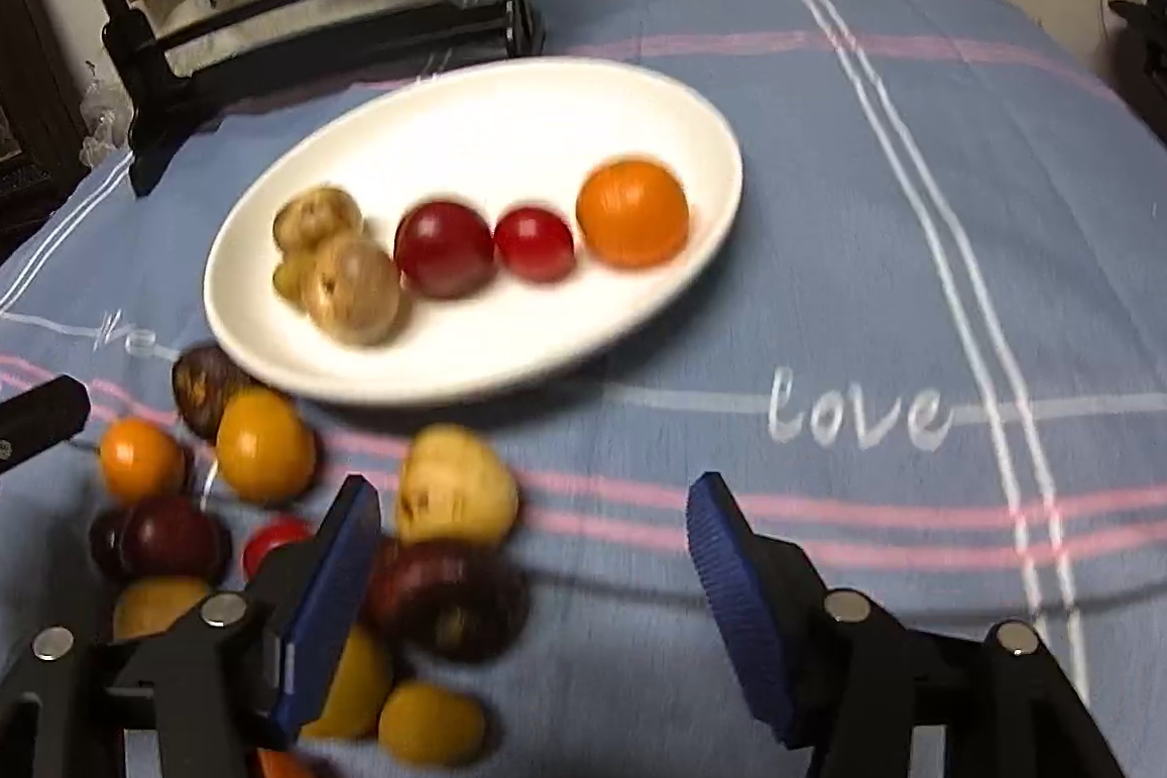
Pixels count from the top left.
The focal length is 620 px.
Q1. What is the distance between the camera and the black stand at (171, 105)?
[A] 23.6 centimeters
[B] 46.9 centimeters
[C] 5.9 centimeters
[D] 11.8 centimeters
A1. B

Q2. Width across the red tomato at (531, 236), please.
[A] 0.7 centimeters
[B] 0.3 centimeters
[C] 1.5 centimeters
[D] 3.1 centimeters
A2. D

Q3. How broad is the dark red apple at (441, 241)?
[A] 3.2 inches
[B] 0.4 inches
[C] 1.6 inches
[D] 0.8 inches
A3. C

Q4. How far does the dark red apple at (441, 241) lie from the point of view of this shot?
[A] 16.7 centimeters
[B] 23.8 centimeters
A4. B

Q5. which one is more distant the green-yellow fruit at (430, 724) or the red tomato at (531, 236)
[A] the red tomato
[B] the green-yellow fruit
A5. A

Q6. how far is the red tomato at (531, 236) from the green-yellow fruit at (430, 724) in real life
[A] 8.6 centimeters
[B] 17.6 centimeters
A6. B

